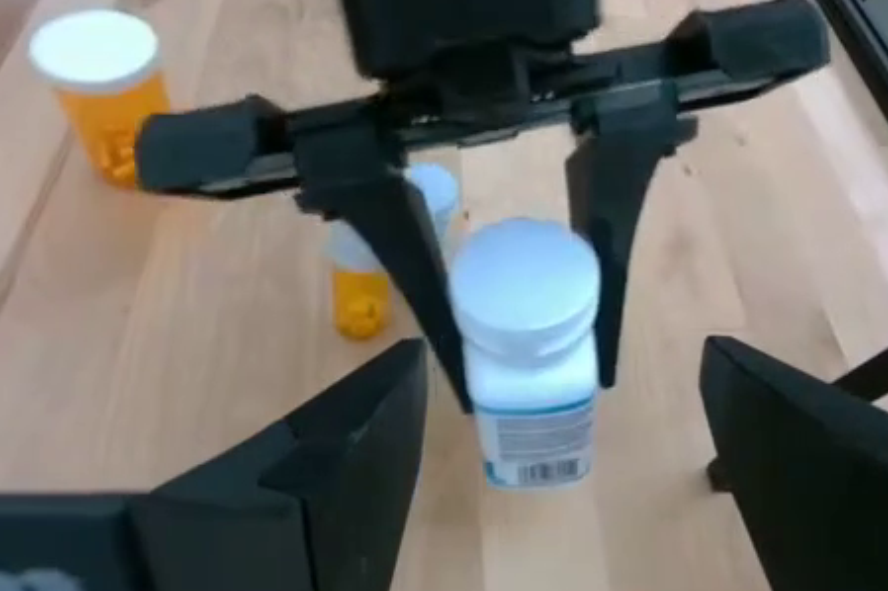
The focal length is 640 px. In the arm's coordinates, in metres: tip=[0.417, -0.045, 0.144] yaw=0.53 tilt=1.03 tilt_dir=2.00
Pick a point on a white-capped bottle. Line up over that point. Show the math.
White-capped bottle: at (529, 358)
Where the gripper would land: (457, 564)
Gap right in the picture ~ 0.005 m
Gap up in the picture ~ 0.027 m
Picture right, in the arm's axes = (cos(yaw), sin(yaw)) = (cos(0.53), sin(0.53)) = (0.863, 0.506)
Picture up, in the arm's axes = (-sin(yaw), cos(yaw)) = (-0.506, 0.863)
Move = gap right * picture right + gap up * picture up = 0.005 * (0.863, 0.506) + 0.027 * (-0.506, 0.863) = (-0.009, 0.026) m
Target = tip + move = (0.417, -0.045) + (-0.009, 0.026) = (0.408, -0.019) m
Length of the move = sqrt((-0.009)**2 + 0.026**2) = 0.028 m
Lined up before moving (within 0.02 m)? 0.028 >= 0.02, so no
